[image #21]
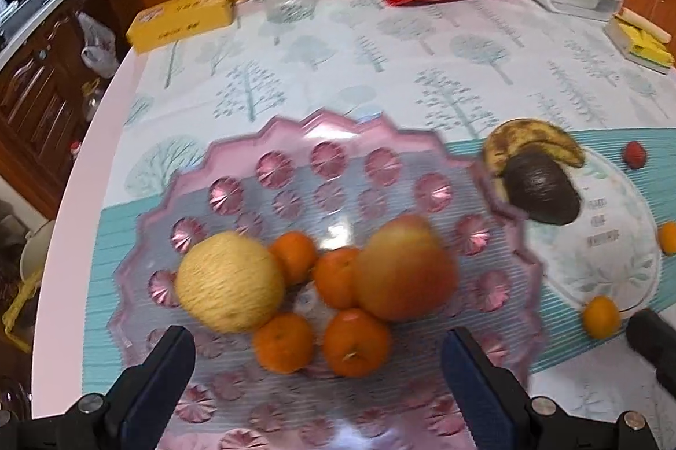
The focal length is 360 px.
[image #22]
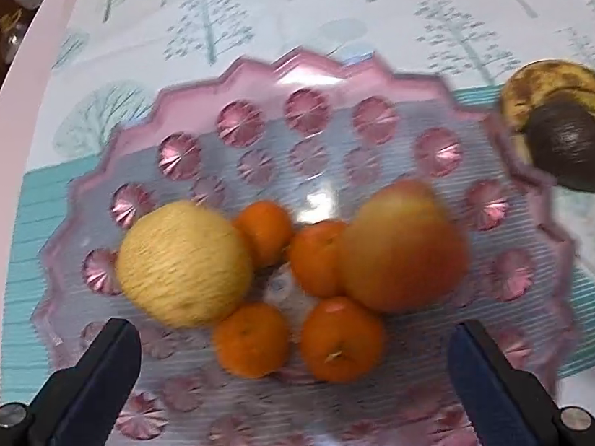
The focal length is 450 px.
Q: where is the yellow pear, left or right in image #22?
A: left
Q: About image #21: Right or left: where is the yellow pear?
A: left
